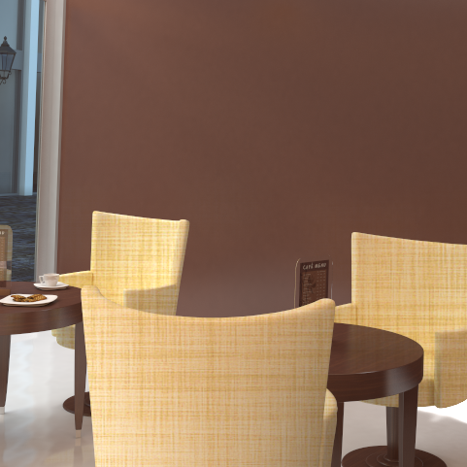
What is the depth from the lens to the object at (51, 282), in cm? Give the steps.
Edges: (35, 287), (67, 283)
Actual size parallel to the image plane ≈ 16.6 cm
Size in the image = sqrt((67 - 35)^2 + (287 - 283)^2) = 32 px
Focal length ≈ 860 px
Distance = focal length * actual size / size in the image = 860 * 16.6 / 32 = 446.1 cm
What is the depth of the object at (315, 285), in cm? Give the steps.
Edges: (299, 258), (299, 307)
Actual size parallel to the image plane ≈ 18.6 cm
Size in the image = 307 - 258 = 49 px
Distance = focal length * actual size / size in the image = 860 * 18.6 / 49 = 326.4 cm
